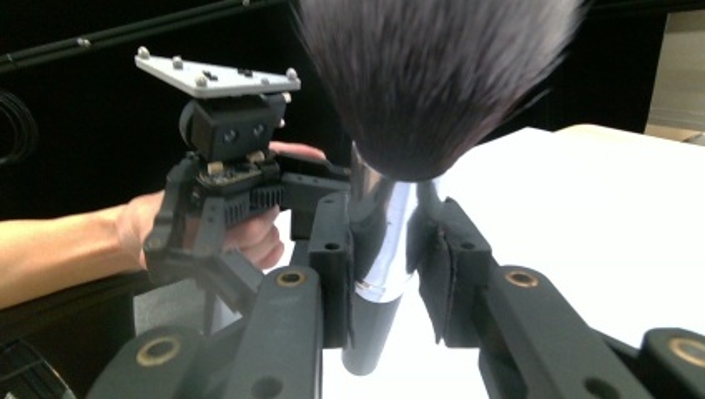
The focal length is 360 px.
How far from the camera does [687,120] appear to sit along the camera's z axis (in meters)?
1.29

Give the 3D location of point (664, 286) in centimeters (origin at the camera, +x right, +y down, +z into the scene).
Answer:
(21.8, 6.2, 25.0)

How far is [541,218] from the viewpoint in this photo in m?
0.35

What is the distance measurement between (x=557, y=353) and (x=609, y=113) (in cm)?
138.1

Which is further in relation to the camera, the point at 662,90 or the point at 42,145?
the point at 662,90

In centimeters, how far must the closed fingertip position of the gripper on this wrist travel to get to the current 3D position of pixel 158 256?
10.7

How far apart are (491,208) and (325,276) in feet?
1.16

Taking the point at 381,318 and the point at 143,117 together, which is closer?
the point at 381,318

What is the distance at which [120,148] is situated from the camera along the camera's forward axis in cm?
88.1

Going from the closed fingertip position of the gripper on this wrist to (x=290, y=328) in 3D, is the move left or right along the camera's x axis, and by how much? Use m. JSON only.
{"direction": "left", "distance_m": 0.018}

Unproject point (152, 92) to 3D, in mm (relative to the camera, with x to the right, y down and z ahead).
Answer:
(-486, -259, 874)

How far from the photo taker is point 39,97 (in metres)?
0.79

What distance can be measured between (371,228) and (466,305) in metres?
0.03

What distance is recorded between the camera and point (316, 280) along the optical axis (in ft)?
0.23

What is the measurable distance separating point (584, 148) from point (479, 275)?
0.48 metres

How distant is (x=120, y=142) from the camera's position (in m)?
0.88

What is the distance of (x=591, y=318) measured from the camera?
0.24 m

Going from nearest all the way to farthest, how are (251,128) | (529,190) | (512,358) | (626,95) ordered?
(512,358), (251,128), (529,190), (626,95)

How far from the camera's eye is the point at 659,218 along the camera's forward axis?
1.021ft

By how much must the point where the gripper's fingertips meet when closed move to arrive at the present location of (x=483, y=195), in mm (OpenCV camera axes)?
(145, -10, 310)

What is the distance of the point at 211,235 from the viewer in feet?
0.56

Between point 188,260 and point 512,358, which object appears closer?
point 512,358

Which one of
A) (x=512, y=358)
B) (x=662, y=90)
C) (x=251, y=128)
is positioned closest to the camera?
(x=512, y=358)

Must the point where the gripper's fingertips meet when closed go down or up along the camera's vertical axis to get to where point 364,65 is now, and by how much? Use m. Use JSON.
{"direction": "up", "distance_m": 0.028}

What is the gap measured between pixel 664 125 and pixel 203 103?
1736 mm

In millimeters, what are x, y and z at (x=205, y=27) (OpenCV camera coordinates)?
(-378, -441, 926)

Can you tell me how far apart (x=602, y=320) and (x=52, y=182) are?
42.16 inches
